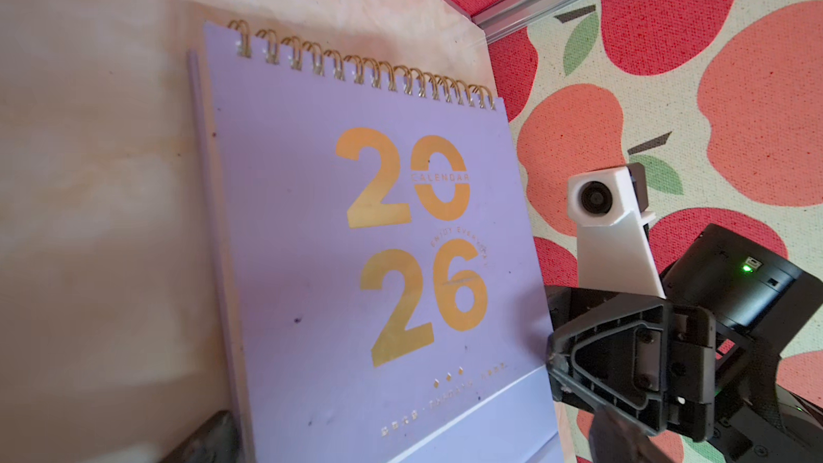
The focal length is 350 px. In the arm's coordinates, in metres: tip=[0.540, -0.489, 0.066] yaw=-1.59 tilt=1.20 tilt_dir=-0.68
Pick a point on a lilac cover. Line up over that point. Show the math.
Lilac cover: at (326, 400)
Spot straight below the gripper: (352, 417)
Error right in the image ~ -0.008 m
Error up in the image ~ 0.005 m
Image right, in the arm's axes = (cos(yaw), sin(yaw)) = (cos(-1.59), sin(-1.59)) = (-0.019, -1.000)
Image up, in the arm's axes = (-sin(yaw), cos(yaw)) = (1.000, -0.019)
Move = error right * image right + error up * image up = -0.008 * (-0.019, -1.000) + 0.005 * (1.000, -0.019) = (0.005, 0.008) m
Goal = tip + move = (0.540, -0.489) + (0.005, 0.008) = (0.545, -0.481) m
Length of the move = sqrt(0.005**2 + 0.008**2) = 0.009 m
Lined up to begin with (within 0.02 m)? 0.009 < 0.02, so yes
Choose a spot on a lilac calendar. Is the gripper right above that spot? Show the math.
Lilac calendar: at (388, 317)
Spot straight below the gripper: (352, 417)
Error right in the image ~ 0.011 m
Error up in the image ~ 0.029 m
Image right, in the arm's axes = (cos(yaw), sin(yaw)) = (cos(-1.59), sin(-1.59)) = (-0.019, -1.000)
Image up, in the arm's axes = (-sin(yaw), cos(yaw)) = (1.000, -0.019)
Move = error right * image right + error up * image up = 0.011 * (-0.019, -1.000) + 0.029 * (1.000, -0.019) = (0.029, -0.012) m
Goal = tip + move = (0.540, -0.489) + (0.029, -0.012) = (0.569, -0.501) m
Length of the move = sqrt(0.029**2 + (-0.012)**2) = 0.031 m
Lined up (within 0.02 m)? 0.031 >= 0.02, so no
